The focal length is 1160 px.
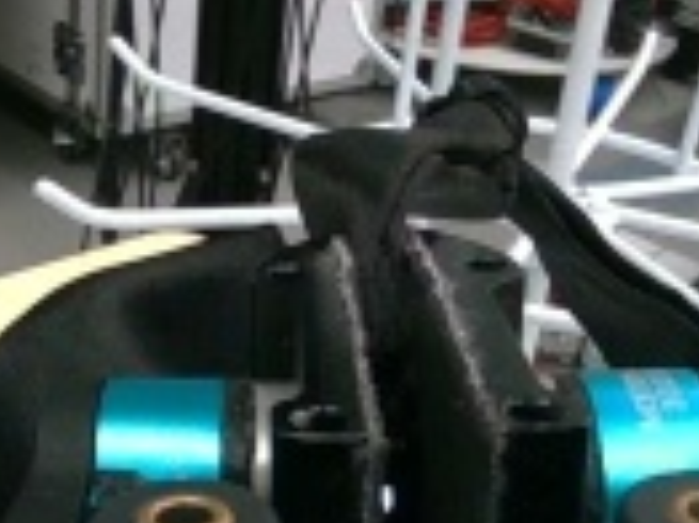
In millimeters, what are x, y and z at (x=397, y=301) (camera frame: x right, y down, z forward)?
(4, 4, 109)

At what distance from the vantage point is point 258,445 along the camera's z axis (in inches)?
3.30

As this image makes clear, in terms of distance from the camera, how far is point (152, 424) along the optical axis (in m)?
0.085

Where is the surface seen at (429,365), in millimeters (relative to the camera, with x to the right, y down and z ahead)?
(6, 8, 94)

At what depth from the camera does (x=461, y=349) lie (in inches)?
3.51

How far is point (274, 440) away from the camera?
0.082 metres

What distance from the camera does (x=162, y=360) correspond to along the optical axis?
133 mm

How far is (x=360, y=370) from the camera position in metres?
0.089

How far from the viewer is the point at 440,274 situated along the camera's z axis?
0.102 m

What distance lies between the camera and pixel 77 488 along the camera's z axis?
0.268 feet

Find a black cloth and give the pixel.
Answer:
(440, 173)
